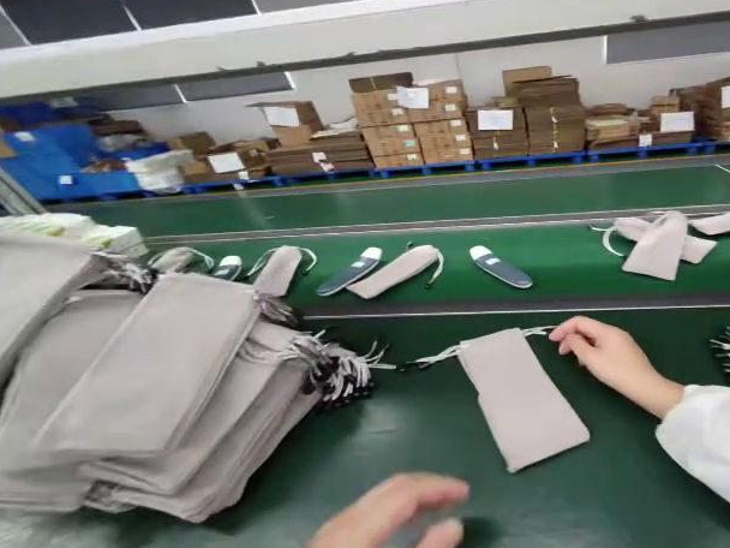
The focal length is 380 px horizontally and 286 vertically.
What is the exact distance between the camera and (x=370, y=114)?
10.952 ft

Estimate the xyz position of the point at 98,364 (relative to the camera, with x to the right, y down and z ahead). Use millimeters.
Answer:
(-210, 95, 431)

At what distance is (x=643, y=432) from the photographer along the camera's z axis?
12.90 inches

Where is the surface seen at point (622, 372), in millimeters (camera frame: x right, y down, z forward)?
(253, 137, 345)

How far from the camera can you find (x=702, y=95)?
109.43 inches

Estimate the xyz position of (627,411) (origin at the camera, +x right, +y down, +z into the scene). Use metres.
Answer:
(0.255, 0.187, 0.346)

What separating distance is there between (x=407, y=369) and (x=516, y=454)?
18.4cm

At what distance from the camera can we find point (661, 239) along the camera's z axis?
0.524 meters

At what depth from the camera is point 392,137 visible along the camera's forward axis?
3.423 meters

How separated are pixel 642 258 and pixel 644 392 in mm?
316

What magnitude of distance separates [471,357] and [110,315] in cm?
37.0

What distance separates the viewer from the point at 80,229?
1.152 m

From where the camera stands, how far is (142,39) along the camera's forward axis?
409 millimetres

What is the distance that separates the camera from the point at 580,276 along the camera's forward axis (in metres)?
0.553

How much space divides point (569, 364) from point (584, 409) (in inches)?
2.77

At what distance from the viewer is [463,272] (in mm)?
665
